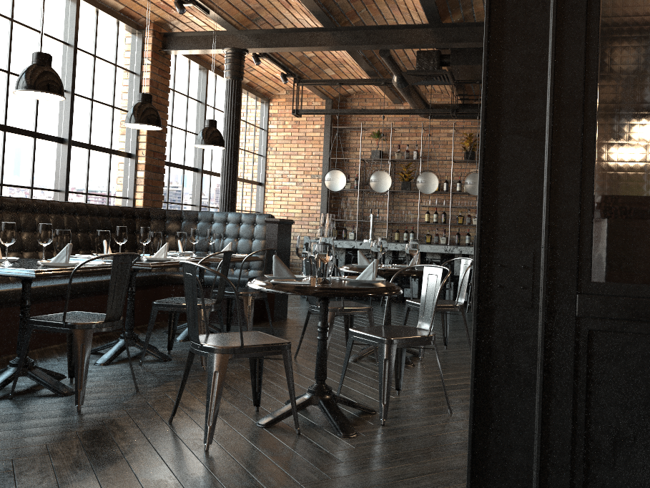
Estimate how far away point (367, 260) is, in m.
5.102
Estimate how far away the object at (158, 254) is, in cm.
488.1
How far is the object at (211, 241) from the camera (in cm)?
610.8
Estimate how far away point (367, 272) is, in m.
3.506
